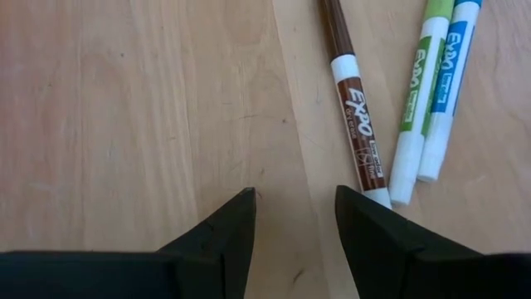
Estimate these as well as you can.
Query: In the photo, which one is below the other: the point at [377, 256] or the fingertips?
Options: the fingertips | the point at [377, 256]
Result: the point at [377, 256]
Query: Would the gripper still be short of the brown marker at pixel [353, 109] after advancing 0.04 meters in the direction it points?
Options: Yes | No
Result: No
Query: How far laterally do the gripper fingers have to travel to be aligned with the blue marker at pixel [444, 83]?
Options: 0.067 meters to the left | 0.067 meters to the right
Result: 0.067 meters to the right
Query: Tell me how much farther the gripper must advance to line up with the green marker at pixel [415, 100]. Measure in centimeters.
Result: 2.3 centimeters
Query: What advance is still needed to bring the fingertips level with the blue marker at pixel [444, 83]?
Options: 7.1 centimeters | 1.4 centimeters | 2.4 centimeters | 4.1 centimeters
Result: 2.4 centimeters
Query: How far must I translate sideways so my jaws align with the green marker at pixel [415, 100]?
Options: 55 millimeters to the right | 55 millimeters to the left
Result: 55 millimeters to the right
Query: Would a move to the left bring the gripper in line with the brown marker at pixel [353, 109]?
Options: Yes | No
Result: No
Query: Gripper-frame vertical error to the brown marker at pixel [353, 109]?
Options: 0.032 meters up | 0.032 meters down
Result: 0.032 meters up
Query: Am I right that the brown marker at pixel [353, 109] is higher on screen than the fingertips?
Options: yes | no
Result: yes
